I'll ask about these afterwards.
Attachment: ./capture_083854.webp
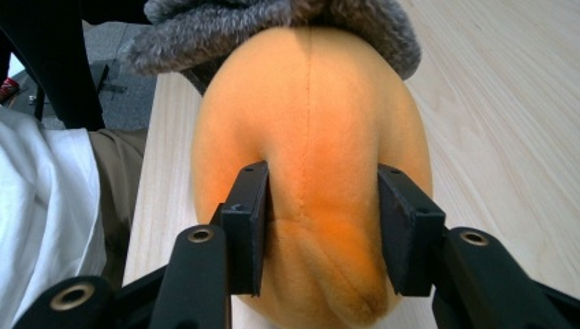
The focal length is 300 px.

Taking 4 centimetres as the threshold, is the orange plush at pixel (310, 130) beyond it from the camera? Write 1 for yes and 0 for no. 1
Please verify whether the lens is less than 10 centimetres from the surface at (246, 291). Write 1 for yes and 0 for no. 1
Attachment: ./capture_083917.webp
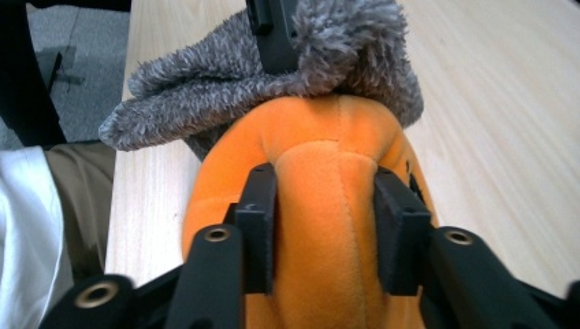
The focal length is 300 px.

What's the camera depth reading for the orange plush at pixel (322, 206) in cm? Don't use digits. Eight centimetres.
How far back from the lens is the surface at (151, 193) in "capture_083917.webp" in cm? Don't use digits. Twenty-one centimetres.
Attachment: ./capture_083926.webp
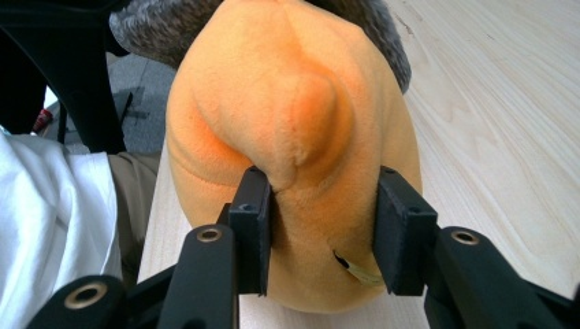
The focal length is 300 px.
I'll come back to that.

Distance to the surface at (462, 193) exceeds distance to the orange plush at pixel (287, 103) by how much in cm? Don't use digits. Twelve centimetres.
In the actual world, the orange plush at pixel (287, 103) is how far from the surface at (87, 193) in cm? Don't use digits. Twenty-nine centimetres.
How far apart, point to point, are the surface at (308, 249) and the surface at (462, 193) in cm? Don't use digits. Sixteen centimetres.
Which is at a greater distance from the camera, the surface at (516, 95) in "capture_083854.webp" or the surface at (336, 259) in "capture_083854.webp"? The surface at (516, 95) in "capture_083854.webp".
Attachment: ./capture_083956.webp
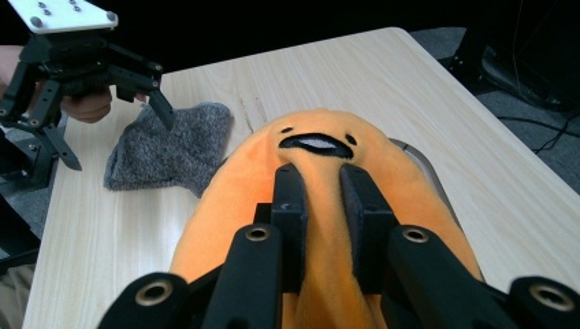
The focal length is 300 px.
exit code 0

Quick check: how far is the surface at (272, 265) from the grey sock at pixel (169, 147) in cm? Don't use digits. Thirty-two centimetres.
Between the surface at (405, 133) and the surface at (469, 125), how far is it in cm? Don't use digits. Nine centimetres.
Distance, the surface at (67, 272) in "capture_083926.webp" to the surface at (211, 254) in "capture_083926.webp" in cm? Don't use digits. Twenty-five centimetres.
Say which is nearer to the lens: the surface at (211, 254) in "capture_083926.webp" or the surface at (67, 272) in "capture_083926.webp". The surface at (211, 254) in "capture_083926.webp".
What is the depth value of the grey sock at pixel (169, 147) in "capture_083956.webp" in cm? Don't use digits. Thirty-five centimetres.
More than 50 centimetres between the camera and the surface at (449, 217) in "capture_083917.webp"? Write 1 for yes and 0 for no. 0
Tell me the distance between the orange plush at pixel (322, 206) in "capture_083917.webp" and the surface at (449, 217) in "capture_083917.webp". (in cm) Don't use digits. Eighteen centimetres.
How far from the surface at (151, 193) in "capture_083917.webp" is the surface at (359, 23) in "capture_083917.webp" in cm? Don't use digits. Eighteen centimetres.
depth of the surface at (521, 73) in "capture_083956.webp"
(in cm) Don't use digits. One hundred thirty-seven centimetres.
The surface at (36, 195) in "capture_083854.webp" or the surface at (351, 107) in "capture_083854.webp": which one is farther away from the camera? The surface at (36, 195) in "capture_083854.webp".
